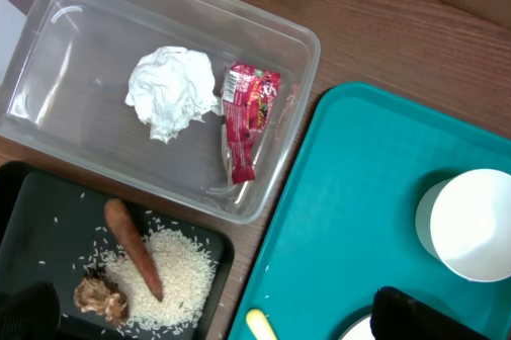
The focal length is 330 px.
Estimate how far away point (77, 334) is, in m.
0.38
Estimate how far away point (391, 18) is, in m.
0.40
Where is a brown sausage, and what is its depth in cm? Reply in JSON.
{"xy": [117, 216], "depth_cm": 36.1}
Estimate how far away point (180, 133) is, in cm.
38.6
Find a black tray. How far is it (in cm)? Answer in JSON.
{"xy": [20, 238], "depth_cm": 38.3}
